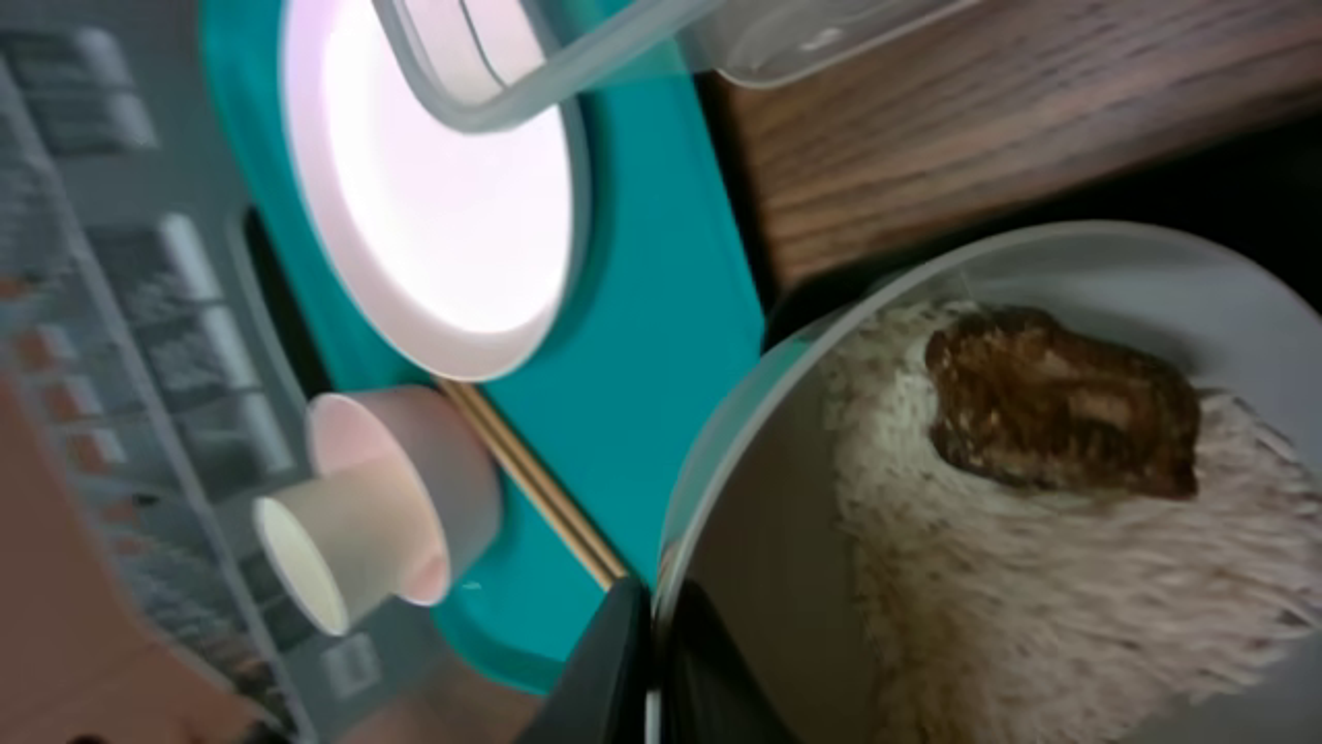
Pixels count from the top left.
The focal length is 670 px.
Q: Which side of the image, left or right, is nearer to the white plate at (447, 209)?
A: Left.
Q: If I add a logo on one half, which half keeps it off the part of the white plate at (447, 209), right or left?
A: Right.
